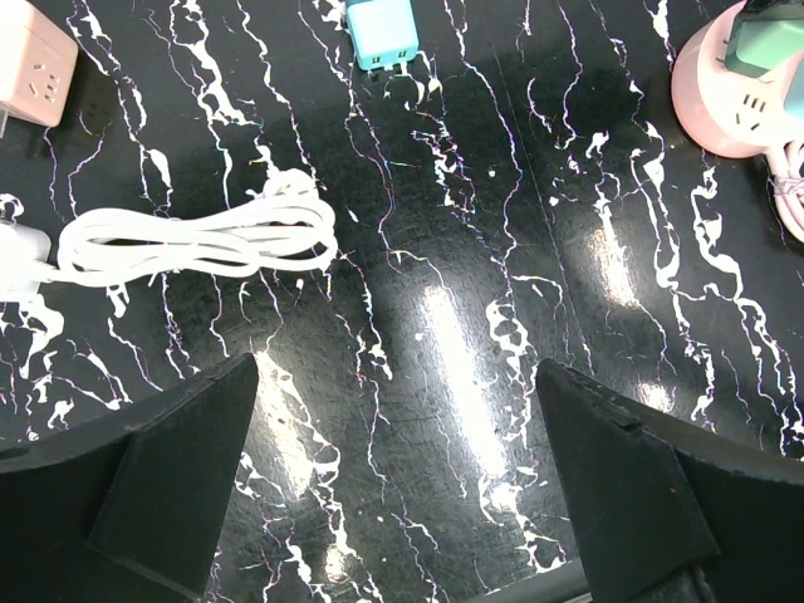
> Which sideways error, right or left from the camera's view, does the pale pink adapter have when the gripper is the reference?
left
> Which of the gripper's sides, left or right, faces the pale pink adapter from the wrist camera's view?
left
